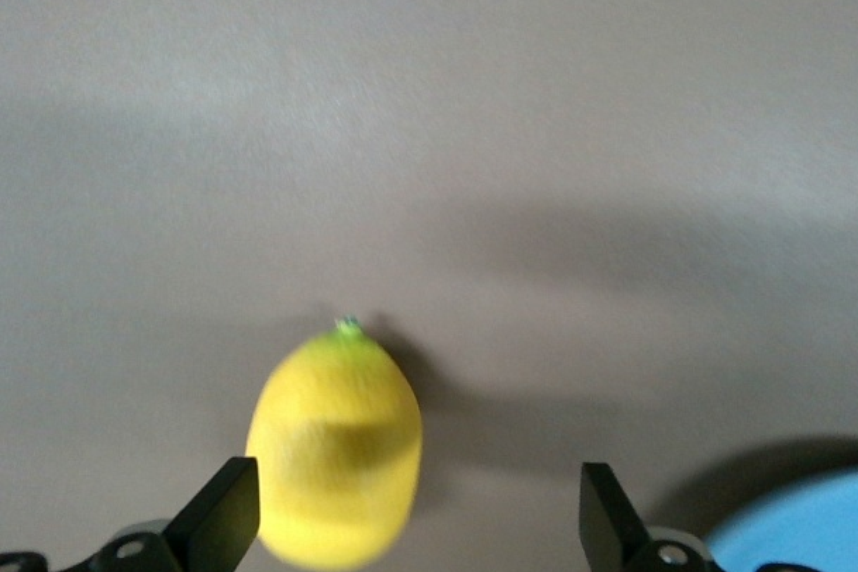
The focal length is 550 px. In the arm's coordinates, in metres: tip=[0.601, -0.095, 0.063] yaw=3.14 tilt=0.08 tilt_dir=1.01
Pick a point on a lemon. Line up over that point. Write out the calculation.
Lemon: pixel (334, 448)
Spot straight below the gripper: (437, 405)
Gap right in the image ≈ -0.028 m
Gap up in the image ≈ 0.008 m, after correcting for the viewing angle (in raw pixels, the point is below the landing spot)
Image right, in the arm's axes = (cos(yaw), sin(yaw)) = (cos(3.14), sin(3.14)) = (-1.000, 0.002)
Image up, in the arm's axes = (-sin(yaw), cos(yaw)) = (-0.002, -1.000)
Move = gap right * image right + gap up * image up = -0.028 * (-1.000, 0.002) + 0.008 * (-0.002, -1.000) = (0.028, -0.008) m
New position = tip + move = (0.601, -0.095) + (0.028, -0.008) = (0.629, -0.103) m
Distance to move = sqrt(0.028^2 + (-0.008)^2) = 0.029 m
Lined up to begin with (within 0.02 m)? 0.029 >= 0.02, so no
